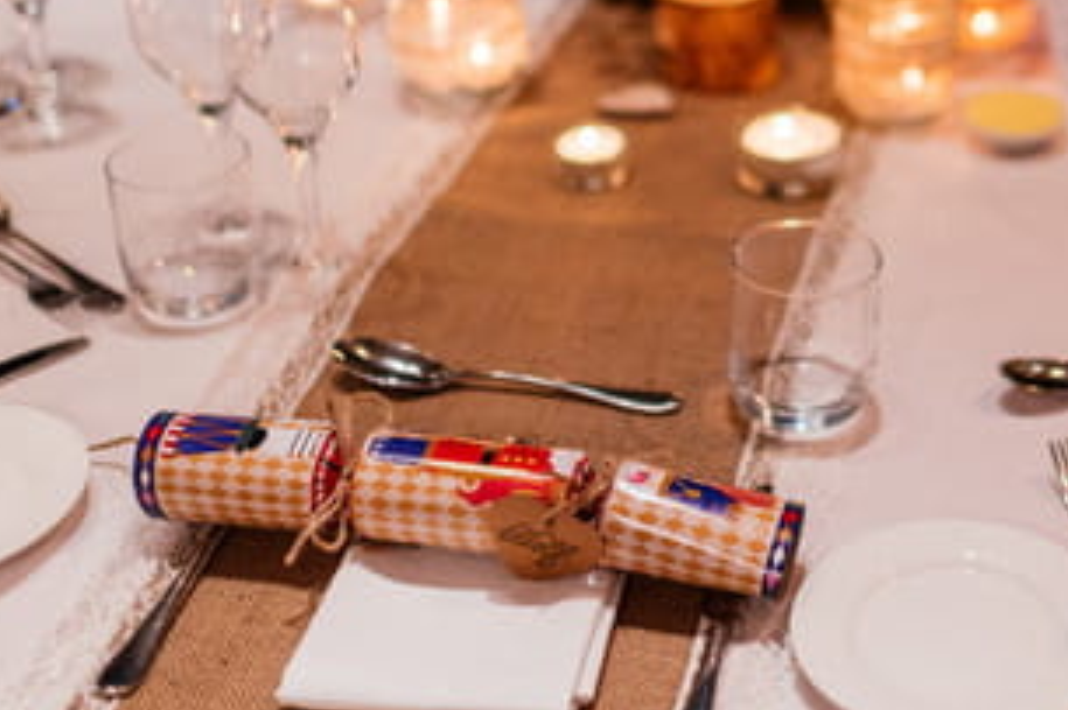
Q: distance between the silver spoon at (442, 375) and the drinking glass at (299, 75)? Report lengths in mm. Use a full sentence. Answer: The distance separating the silver spoon at (442, 375) and the drinking glass at (299, 75) is roughly 202 mm.
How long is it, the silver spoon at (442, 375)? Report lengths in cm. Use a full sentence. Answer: Along its longest axis, the silver spoon at (442, 375) measures 19 cm.
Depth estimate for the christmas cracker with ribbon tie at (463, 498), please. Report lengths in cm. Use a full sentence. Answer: From the viewpoint of this photo, the christmas cracker with ribbon tie at (463, 498) is 120 cm away.
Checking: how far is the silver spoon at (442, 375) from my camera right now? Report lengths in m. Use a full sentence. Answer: The distance from the camera to the silver spoon at (442, 375) is 1.36 m.
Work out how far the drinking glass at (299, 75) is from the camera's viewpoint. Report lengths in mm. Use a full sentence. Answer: The distance between the lens and the drinking glass at (299, 75) is 1436 mm.
